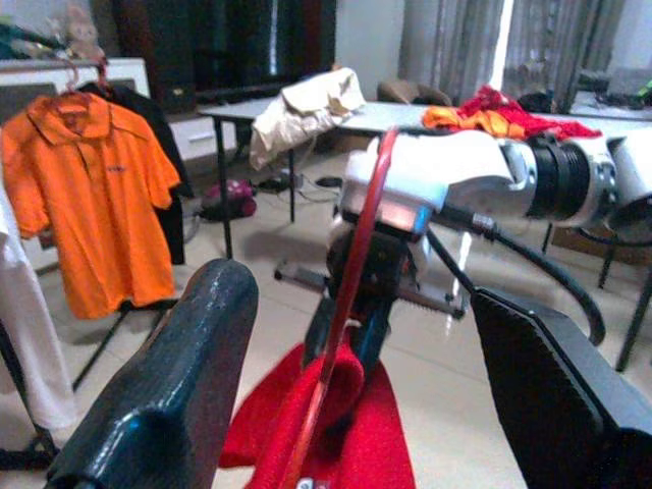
**the depth at the point at (x=580, y=432)?
1: 64 mm
2: 107 mm**
1

**What is the Euclidean distance between the point at (x=152, y=196) and the point at (x=45, y=137)?
1: 506 mm
2: 187 mm
3: 307 mm
4: 832 mm**
3

**So how far away from us is the point at (x=152, y=196) in this picture?
1: 4717 mm
2: 1272 mm
3: 2450 mm
4: 661 mm**
2

**What is the distance between the camera and the point at (x=192, y=332)?
1: 132 mm
2: 69 mm**
2

**Camera distance of the point at (x=522, y=467)?
1: 9 mm
2: 19 mm
3: 81 mm
4: 40 mm**
3

